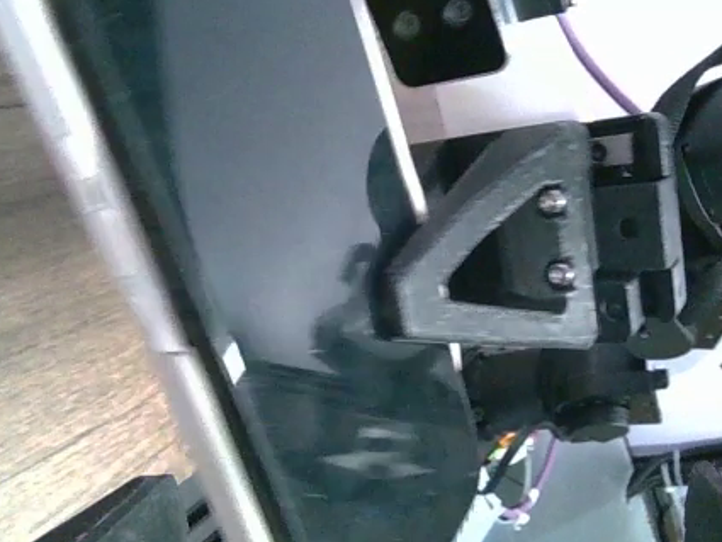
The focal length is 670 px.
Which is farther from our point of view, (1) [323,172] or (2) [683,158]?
(2) [683,158]

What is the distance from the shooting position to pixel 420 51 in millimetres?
208

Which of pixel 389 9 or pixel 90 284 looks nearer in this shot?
pixel 389 9

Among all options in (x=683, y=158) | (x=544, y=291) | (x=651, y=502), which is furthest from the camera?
(x=651, y=502)

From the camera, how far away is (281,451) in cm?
12.2

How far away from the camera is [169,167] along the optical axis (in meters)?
0.11

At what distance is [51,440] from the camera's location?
0.890 ft

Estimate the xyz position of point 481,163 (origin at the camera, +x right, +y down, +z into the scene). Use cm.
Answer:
(3.3, -2.9, 17.7)

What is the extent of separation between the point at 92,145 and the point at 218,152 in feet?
0.07

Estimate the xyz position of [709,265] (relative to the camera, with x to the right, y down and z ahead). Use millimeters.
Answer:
(147, -2, 268)

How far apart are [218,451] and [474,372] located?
0.41m

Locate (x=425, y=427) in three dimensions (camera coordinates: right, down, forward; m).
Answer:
(0.016, 0.038, 0.160)

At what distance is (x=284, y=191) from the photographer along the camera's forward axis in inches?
5.01

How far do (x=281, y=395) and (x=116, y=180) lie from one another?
0.153ft

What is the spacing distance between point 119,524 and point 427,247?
9.1 centimetres

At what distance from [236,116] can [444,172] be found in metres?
0.10

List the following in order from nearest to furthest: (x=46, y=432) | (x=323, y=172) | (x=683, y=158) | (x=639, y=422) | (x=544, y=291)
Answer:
(x=323, y=172)
(x=544, y=291)
(x=683, y=158)
(x=46, y=432)
(x=639, y=422)

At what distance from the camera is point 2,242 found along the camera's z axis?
0.27 m

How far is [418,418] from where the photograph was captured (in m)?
0.16

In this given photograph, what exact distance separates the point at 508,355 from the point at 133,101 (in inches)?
16.88

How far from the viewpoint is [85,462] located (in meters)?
0.28

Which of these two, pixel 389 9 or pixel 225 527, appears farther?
pixel 389 9

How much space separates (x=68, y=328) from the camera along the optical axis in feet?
0.94
